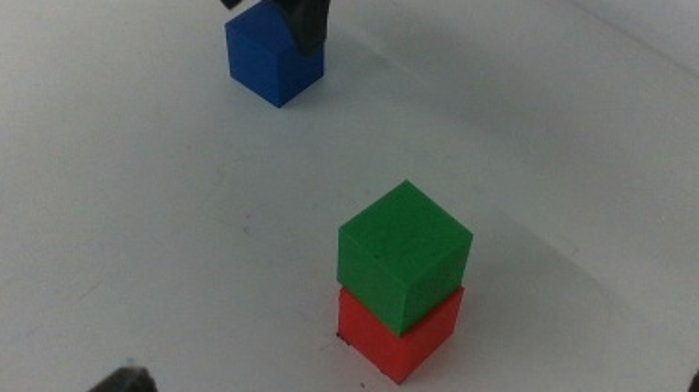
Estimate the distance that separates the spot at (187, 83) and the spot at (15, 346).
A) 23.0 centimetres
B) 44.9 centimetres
A
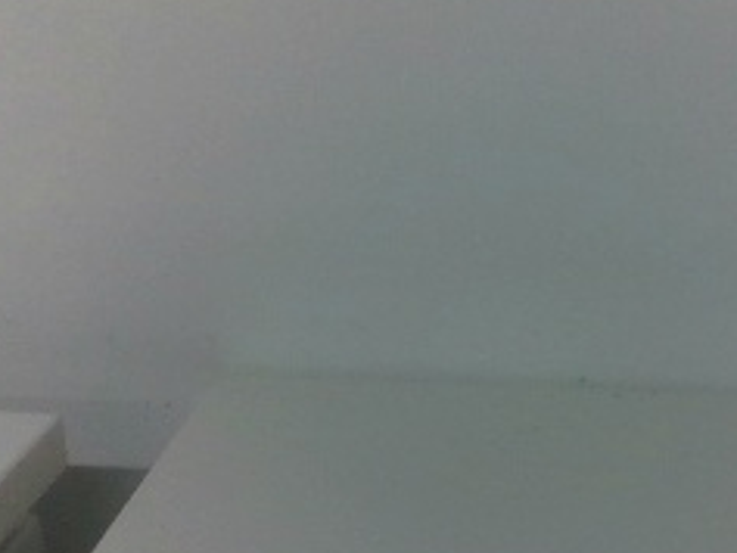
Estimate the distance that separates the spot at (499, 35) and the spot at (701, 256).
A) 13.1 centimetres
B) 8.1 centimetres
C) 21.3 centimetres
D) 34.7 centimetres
A
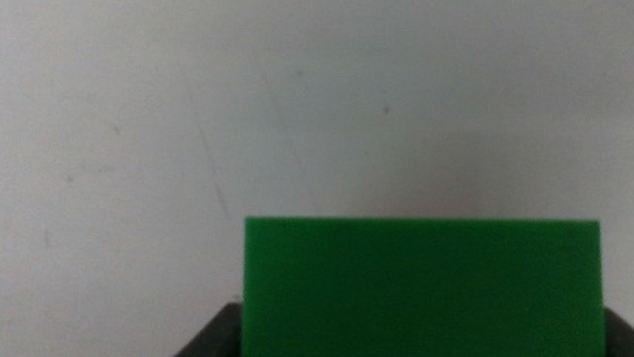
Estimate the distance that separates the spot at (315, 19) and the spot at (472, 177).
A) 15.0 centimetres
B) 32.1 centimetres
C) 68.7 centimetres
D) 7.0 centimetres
D
